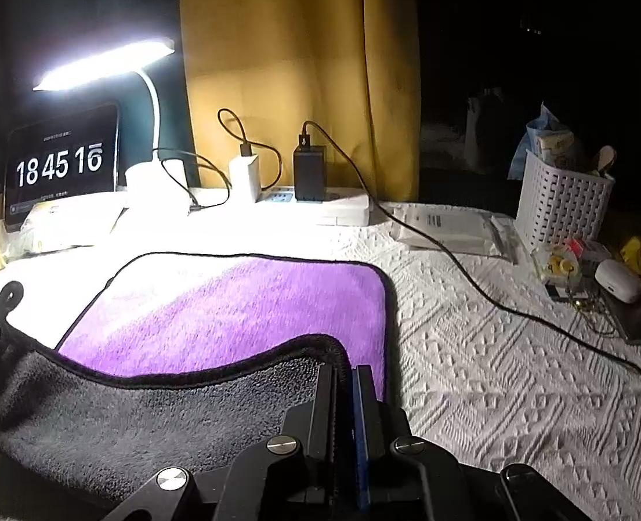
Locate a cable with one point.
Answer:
(521, 313)

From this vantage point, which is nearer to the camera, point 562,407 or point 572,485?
point 572,485

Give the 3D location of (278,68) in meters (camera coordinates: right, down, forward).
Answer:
(-0.057, -0.247, 0.411)

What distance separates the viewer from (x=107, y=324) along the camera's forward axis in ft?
0.94

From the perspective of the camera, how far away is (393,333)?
0.28 metres

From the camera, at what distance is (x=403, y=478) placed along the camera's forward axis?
0.220 ft

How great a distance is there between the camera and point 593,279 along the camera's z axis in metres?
0.31

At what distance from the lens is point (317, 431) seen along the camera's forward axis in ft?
0.27

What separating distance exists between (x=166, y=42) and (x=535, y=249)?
1.443ft

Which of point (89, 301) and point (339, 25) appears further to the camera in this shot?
point (339, 25)

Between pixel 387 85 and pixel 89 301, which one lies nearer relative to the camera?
pixel 89 301

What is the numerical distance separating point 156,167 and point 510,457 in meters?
0.51

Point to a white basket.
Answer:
[561, 203]

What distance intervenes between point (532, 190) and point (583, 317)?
0.18 m

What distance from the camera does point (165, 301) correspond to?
1.035ft

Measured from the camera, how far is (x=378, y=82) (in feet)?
1.29

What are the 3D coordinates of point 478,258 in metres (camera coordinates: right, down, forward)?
(0.177, -0.004, 0.377)

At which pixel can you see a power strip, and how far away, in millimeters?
(312, 209), 443 millimeters

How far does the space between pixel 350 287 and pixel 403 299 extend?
51 mm

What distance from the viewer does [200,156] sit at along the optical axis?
1.690 feet
